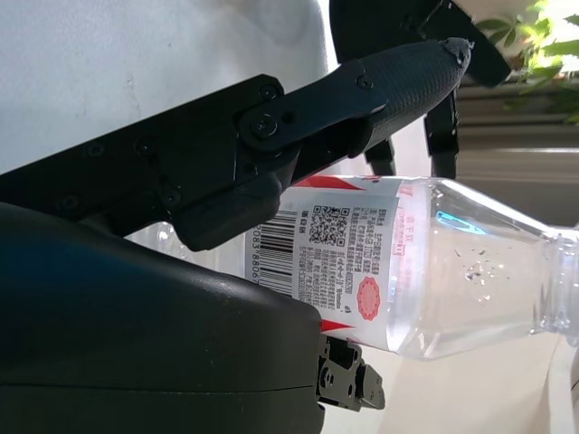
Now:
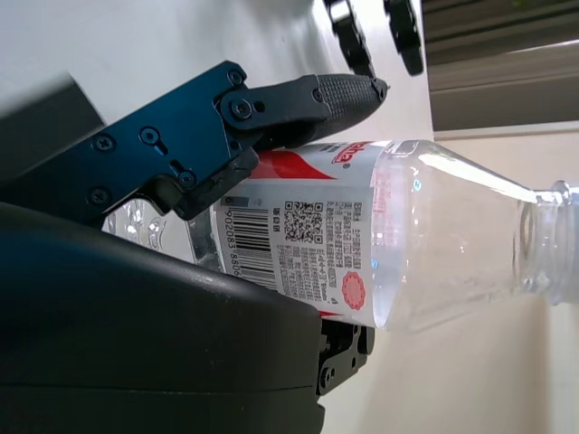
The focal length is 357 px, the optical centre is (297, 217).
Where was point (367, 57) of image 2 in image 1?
[392, 153]
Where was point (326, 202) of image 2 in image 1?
moved
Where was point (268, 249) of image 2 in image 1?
moved
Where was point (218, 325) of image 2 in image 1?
on the gripper
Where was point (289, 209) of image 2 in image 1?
moved
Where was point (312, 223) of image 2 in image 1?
moved
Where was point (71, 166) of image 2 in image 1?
on the gripper
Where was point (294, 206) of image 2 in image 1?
moved
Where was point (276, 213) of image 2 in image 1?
moved
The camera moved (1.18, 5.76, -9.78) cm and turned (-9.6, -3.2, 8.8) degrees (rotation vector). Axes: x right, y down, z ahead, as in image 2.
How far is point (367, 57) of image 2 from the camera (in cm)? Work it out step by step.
Match in image 1: (392, 153)
Lens distortion: small
Corrected for the turn = (392, 153) rotated by (9.6, 3.2, -8.8) degrees = (402, 71)
Shift in x = 402 - 367 = 35 px
Pixels from centre = 402 - 297 = 105 px
Depth = (focal length * move right - pixels from centre * move ahead) / shift = (357 * 1.18 - 105 * (-9.78)) / 35 = (421.26 - (-1026.9)) / 35 = 1448.16 / 35 = 41.4 cm
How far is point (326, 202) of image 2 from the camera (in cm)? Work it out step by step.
Match in image 1: it moved, so can't triangulate
Estimated depth ~ 8.9 cm
